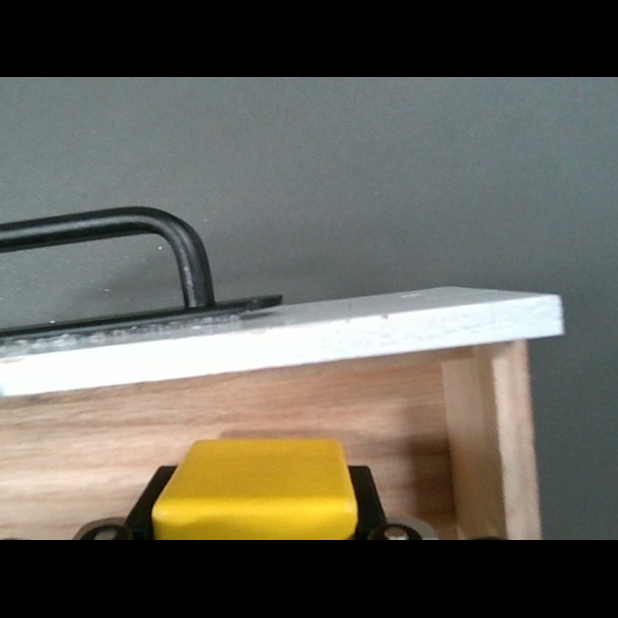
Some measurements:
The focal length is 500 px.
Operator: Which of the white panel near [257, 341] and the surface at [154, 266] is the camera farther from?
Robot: The surface at [154, 266].
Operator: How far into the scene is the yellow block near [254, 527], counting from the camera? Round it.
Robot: Approx. 11 centimetres.
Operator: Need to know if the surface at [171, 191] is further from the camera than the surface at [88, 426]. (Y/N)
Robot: Y.
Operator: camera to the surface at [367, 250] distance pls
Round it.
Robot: Approx. 29 centimetres.
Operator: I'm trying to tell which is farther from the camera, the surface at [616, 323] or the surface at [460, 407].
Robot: The surface at [616, 323].
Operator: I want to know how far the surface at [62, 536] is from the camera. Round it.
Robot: Approx. 18 centimetres.
